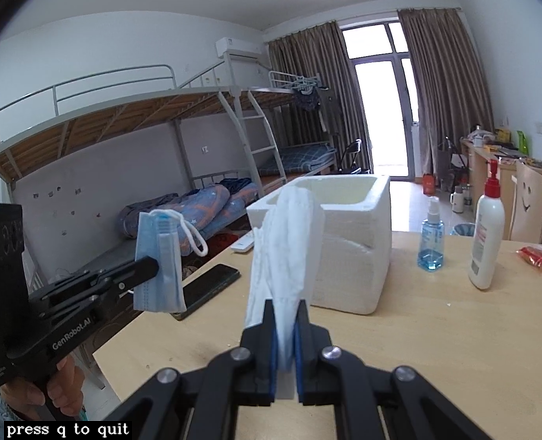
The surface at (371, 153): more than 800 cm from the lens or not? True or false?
false
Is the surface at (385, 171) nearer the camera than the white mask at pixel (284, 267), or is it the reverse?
The white mask at pixel (284, 267) is closer.
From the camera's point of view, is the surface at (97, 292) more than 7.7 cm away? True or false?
true
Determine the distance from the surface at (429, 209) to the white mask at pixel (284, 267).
Approximately 31.9 cm.
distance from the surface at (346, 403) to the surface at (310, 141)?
About 404.8 cm apart.
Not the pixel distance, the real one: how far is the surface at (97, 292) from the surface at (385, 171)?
They're about 393.0 cm apart.
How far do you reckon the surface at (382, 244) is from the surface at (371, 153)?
They're about 357.0 cm apart.
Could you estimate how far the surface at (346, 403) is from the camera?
4.9 cm or so.
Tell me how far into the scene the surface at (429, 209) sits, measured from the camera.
The depth is 31.8 cm.
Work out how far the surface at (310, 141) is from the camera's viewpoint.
Looks like 380.9 cm.
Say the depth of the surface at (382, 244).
It's 30.7 cm away.
